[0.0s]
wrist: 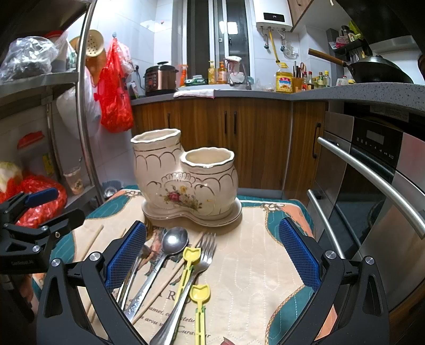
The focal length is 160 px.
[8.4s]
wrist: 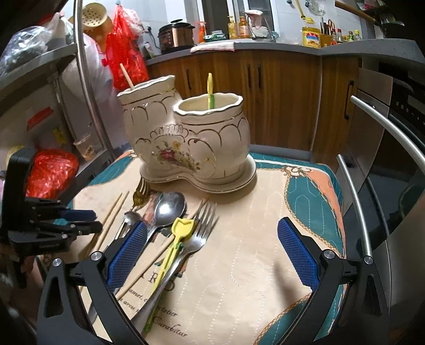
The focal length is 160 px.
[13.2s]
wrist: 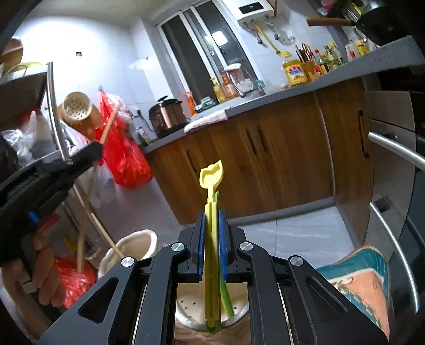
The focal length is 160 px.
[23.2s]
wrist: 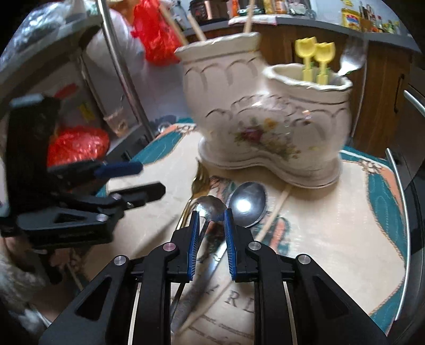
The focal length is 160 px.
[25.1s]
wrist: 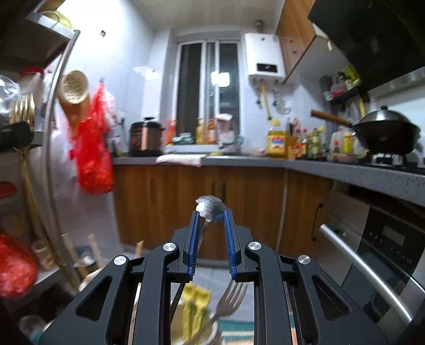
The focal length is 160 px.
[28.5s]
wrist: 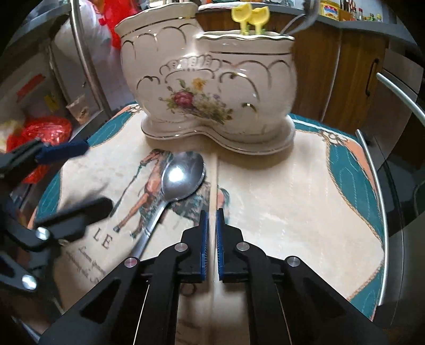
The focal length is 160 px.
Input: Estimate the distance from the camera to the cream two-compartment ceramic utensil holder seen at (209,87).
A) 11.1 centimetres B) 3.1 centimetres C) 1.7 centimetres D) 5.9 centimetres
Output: A
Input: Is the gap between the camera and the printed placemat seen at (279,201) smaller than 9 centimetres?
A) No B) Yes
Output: A
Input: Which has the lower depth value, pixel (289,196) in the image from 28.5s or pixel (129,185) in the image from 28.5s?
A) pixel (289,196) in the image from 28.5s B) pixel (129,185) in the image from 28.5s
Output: A
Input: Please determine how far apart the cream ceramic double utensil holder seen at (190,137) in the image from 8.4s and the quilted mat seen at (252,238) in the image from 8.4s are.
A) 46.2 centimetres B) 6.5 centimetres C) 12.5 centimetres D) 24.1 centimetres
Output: C
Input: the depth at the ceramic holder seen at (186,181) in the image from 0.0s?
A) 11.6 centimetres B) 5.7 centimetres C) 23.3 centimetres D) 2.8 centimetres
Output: C
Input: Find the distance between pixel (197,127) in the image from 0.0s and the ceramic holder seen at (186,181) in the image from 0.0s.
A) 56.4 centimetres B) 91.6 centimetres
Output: B
